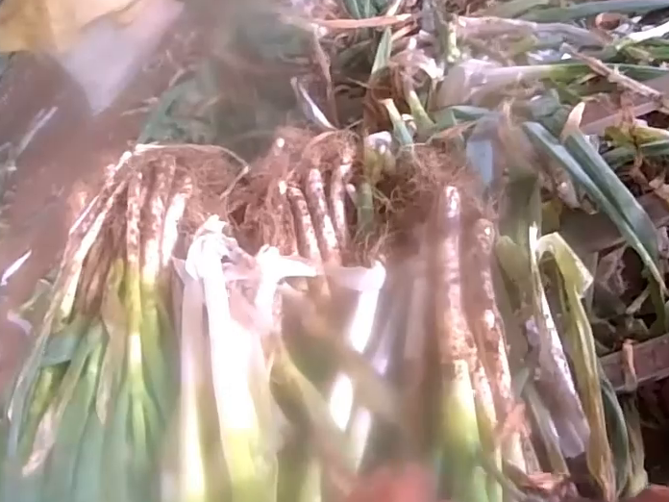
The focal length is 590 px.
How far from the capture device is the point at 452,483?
18.20 inches

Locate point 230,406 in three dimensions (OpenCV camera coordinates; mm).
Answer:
(-96, 139, 520)

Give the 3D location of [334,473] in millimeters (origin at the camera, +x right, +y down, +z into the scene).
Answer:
(-3, 197, 501)

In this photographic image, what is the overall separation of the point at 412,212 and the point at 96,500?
0.48 metres

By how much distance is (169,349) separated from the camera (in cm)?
60.8

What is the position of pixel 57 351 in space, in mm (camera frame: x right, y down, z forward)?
(-319, 111, 619)

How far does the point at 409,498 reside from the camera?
0.37m

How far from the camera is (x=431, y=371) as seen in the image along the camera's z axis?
21.76 inches

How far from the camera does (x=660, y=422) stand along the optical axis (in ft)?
2.40

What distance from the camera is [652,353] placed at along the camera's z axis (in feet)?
1.77

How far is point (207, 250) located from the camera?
0.64 meters

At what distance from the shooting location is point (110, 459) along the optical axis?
519 millimetres

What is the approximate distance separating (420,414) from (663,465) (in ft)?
1.46

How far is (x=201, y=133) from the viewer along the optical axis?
127.4 cm
